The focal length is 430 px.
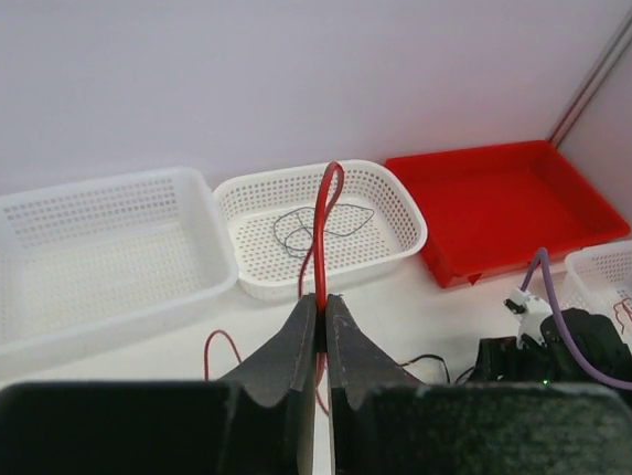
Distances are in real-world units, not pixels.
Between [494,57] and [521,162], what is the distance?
0.322 metres

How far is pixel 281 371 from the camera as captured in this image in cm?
8.0

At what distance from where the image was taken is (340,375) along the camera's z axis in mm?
80

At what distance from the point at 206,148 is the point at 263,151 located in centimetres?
10.0

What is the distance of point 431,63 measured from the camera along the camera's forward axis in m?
0.753

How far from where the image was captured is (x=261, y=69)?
0.670 m

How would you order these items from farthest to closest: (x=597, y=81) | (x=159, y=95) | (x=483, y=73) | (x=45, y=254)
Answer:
(x=597, y=81) → (x=483, y=73) → (x=45, y=254) → (x=159, y=95)

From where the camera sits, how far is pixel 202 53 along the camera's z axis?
2.049ft

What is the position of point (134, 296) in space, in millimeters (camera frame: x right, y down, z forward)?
(-288, 94, 687)

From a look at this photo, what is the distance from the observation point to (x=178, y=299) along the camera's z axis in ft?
1.907

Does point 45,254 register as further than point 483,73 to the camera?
No

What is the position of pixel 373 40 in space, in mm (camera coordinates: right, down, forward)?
(91, -310, 688)

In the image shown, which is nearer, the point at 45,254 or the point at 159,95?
the point at 159,95

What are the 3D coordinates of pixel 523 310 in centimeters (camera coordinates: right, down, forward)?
(27.3, 9.7, 55.8)

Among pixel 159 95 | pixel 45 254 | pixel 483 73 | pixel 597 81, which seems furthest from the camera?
pixel 597 81

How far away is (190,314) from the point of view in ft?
2.172

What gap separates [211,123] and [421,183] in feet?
1.546

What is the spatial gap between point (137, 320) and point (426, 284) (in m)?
0.484

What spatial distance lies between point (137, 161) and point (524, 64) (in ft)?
2.382

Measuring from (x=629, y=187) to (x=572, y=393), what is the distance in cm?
103.6

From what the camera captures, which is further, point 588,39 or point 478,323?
point 588,39

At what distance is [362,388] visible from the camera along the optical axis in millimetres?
71

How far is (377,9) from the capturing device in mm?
650
